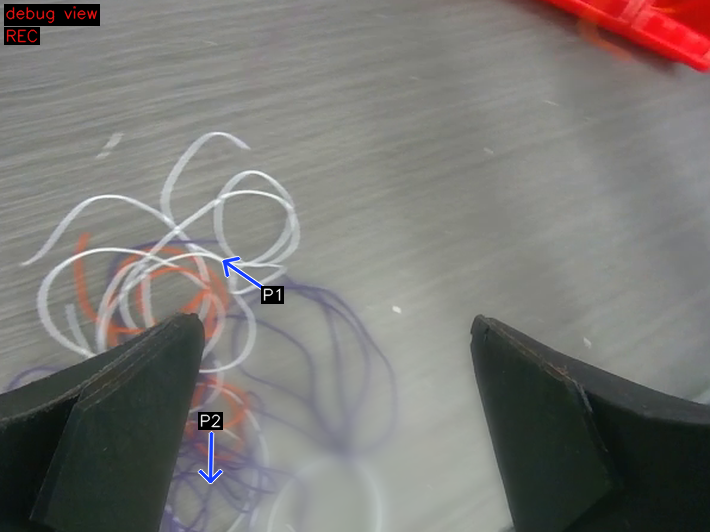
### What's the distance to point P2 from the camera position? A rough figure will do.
About 12 inches

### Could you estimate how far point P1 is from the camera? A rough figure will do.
About 13 inches

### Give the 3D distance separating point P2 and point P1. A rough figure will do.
About 6 inches

